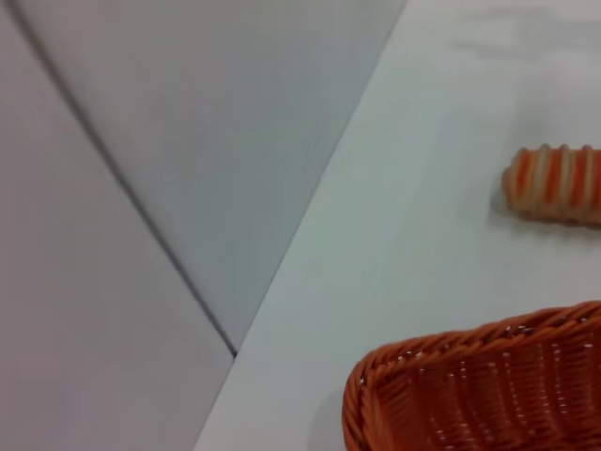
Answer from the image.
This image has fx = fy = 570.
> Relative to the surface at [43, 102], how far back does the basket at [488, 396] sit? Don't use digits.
eleven centimetres
